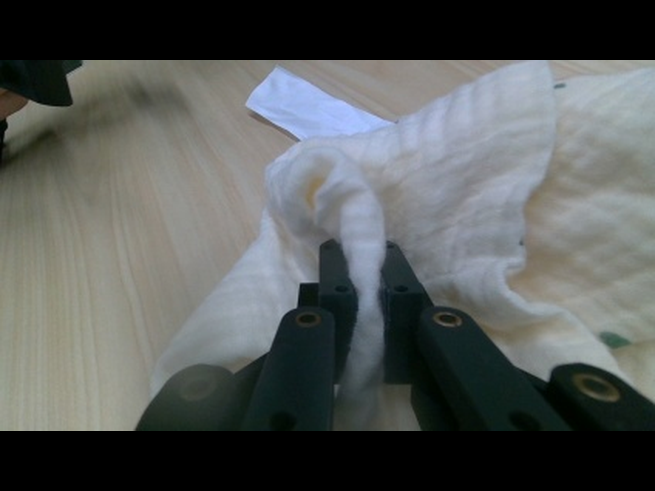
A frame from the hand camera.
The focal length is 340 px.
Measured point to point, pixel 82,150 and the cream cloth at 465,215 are 0.26 m apart.
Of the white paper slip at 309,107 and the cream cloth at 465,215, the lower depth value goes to the cream cloth.
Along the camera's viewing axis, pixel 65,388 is 0.13 m out.
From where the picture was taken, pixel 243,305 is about 0.11 m away.
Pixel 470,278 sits 0.09 m from the camera.
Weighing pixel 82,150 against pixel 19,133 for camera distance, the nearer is pixel 82,150.
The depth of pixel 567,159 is 0.10 m.
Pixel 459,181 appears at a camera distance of 0.10 m.
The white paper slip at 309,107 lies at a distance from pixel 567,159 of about 0.12 m.
